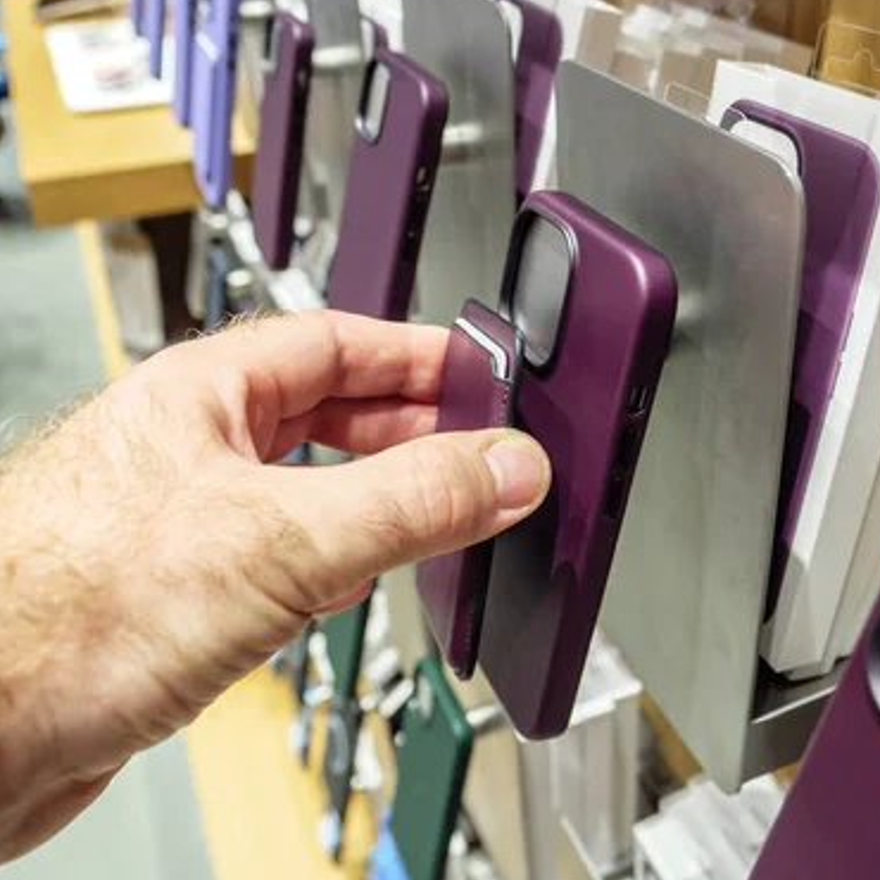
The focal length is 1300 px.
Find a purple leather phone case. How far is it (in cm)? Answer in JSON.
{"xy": [583, 460], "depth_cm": 38.7}
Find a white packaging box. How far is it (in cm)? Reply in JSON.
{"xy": [871, 329], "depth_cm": 36.0}
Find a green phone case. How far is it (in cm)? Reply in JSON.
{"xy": [429, 778], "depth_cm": 70.6}
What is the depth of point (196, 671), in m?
0.395
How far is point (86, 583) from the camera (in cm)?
37.9
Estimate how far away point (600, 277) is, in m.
0.375
